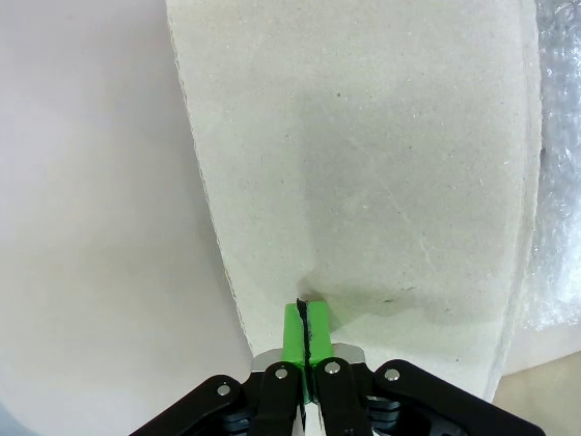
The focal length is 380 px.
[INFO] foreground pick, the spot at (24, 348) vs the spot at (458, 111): The spot at (458, 111)
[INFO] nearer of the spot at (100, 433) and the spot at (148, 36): The spot at (148, 36)
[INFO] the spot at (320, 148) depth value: 5.1 inches
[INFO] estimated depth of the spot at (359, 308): 5.9 inches
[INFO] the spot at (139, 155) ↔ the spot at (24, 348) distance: 9.5 inches
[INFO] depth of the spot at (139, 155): 7.8 inches
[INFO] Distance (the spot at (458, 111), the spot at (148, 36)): 6.0 inches
